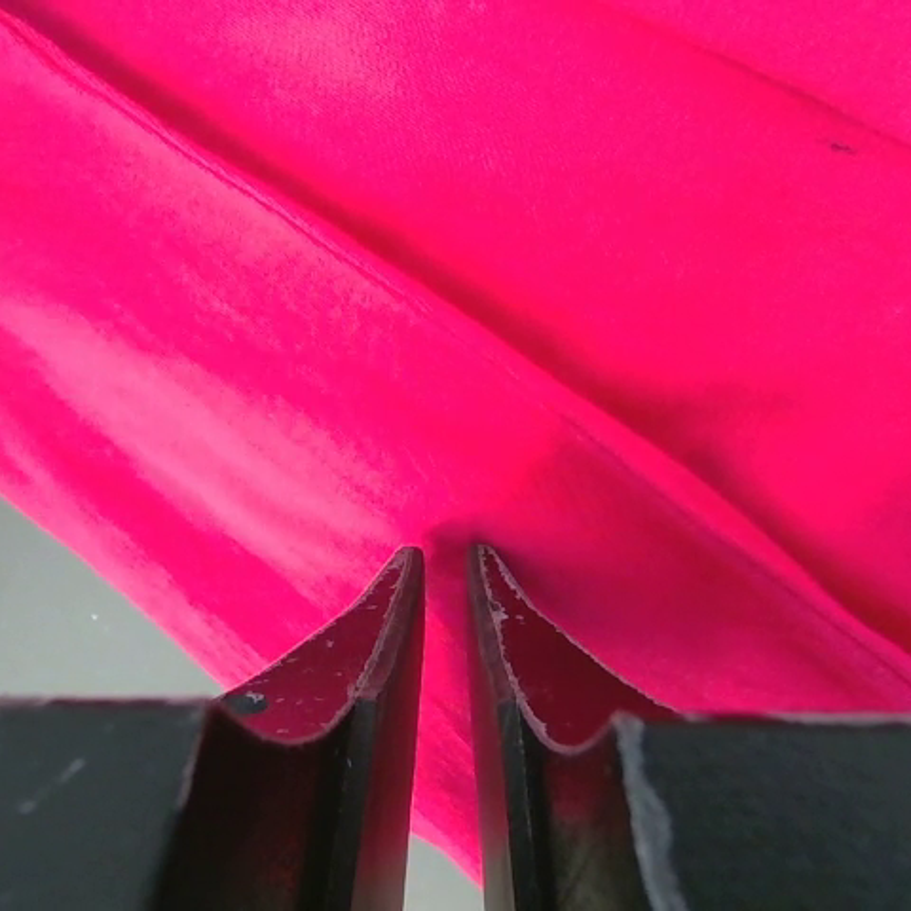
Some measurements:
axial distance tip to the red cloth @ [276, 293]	5.0 cm.
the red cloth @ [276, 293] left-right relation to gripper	Left.
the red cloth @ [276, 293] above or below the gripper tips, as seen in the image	Above.
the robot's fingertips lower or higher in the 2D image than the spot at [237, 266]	Lower.
